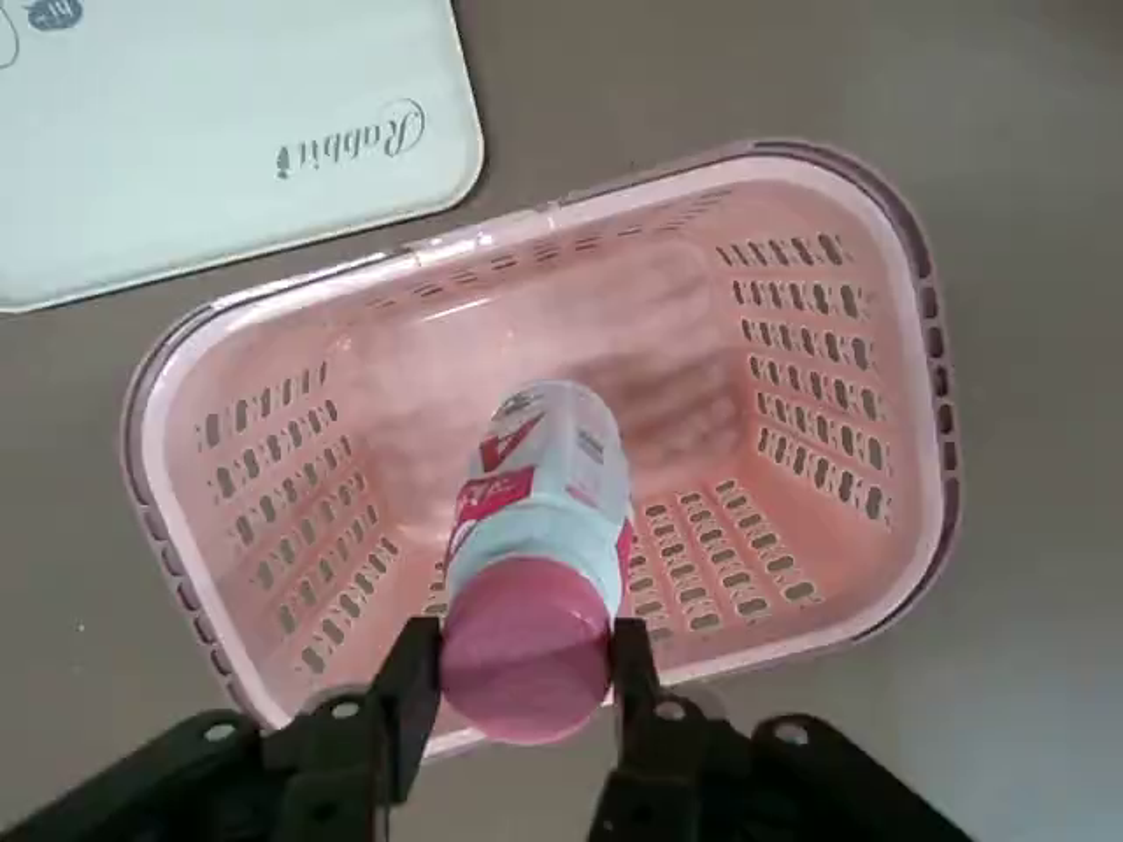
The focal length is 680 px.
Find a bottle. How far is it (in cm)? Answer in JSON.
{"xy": [539, 542], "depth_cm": 16.2}
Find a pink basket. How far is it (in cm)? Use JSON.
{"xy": [743, 297], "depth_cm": 37.6}
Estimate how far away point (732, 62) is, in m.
0.378
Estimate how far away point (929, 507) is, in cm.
25.9
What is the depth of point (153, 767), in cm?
9.4
